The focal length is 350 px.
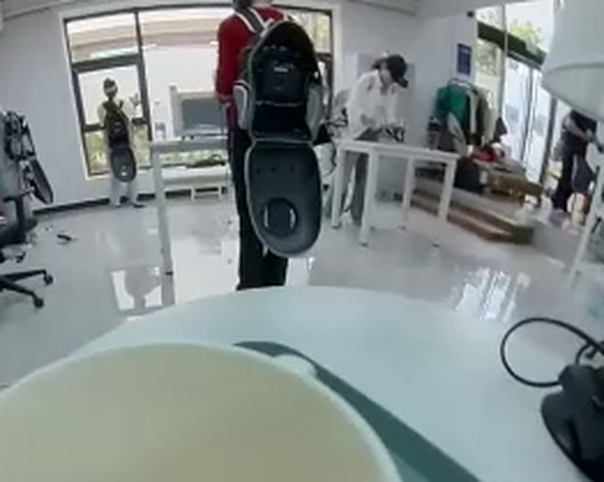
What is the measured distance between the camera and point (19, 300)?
160.1 centimetres

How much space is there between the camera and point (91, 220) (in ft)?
11.178

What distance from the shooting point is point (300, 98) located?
1.393m

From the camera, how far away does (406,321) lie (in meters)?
0.321

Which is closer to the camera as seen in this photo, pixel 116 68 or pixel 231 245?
pixel 231 245

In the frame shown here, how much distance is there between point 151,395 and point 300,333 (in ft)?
0.628

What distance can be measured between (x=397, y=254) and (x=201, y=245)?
148.5cm

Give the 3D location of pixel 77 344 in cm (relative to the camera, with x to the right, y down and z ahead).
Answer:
(-96.2, 40.7, 127.1)

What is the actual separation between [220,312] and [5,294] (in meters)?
2.235

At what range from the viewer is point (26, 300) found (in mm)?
1612

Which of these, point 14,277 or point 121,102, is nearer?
point 14,277

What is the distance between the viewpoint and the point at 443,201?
308.9 centimetres

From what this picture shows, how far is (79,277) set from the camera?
198.3cm

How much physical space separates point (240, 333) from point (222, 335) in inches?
0.58

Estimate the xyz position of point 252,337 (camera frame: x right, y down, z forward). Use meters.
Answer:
(-0.034, 0.070, 0.255)

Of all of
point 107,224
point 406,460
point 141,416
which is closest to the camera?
point 141,416

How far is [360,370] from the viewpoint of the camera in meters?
0.236

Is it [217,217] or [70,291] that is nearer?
[70,291]

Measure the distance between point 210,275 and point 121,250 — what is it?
0.906 metres

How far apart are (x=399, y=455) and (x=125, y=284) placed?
2.060m

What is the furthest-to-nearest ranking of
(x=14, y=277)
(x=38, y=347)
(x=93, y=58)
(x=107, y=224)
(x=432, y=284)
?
(x=93, y=58)
(x=107, y=224)
(x=432, y=284)
(x=14, y=277)
(x=38, y=347)

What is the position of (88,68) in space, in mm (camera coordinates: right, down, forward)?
(-2320, -2321, 3894)

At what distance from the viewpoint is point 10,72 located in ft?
11.329
